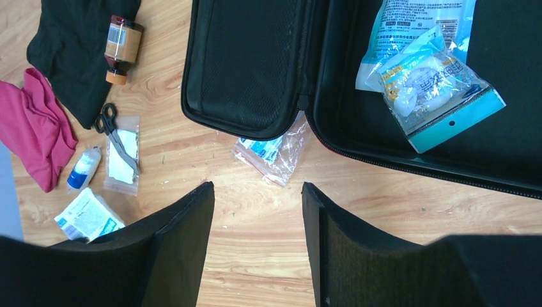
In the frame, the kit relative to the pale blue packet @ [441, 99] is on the left.
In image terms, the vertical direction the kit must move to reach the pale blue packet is down.
